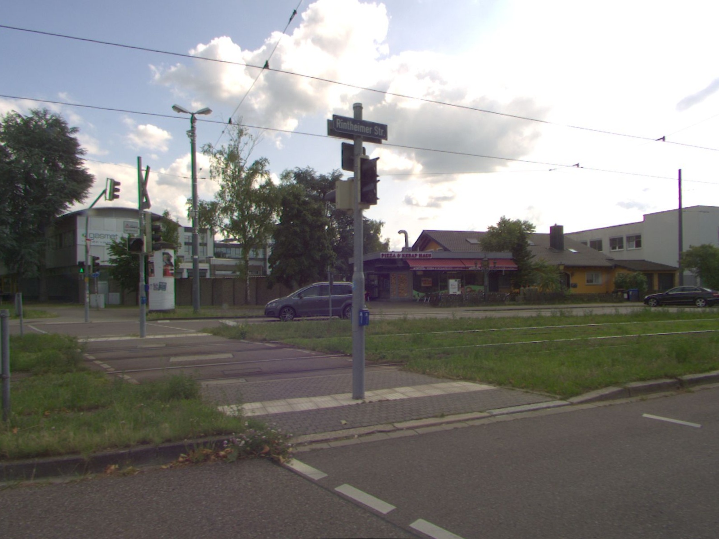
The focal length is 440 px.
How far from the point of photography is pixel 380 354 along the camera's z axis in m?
9.36

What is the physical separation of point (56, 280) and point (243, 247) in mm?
31664

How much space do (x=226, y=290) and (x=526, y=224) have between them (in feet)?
88.8

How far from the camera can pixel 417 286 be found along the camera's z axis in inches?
1783

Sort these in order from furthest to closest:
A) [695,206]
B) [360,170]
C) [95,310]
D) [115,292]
[695,206], [115,292], [95,310], [360,170]

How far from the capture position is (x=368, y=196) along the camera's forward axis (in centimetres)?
530

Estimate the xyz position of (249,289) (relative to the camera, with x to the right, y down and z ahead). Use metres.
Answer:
(-8.59, 1.47, 34.39)

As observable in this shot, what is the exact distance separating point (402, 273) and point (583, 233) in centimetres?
3641

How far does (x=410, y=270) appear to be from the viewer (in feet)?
121

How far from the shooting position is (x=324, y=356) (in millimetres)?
9339

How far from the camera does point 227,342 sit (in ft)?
39.1

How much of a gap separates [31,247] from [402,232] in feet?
111

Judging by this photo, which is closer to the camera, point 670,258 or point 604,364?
point 604,364

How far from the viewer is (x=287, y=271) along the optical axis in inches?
1182

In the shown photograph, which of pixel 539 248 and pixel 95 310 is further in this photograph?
pixel 539 248

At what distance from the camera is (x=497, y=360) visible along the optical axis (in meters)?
8.06

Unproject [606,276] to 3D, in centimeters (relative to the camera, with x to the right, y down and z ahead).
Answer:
(2581, 76, 4597)

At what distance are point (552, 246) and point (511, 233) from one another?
12994 mm

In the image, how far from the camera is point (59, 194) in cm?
4129

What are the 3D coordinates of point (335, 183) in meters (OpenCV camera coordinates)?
(-0.32, -1.09, 5.81)

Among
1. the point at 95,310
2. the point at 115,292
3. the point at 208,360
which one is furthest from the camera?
the point at 115,292

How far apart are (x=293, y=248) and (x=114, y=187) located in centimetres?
1314

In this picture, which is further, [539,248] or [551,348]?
[539,248]
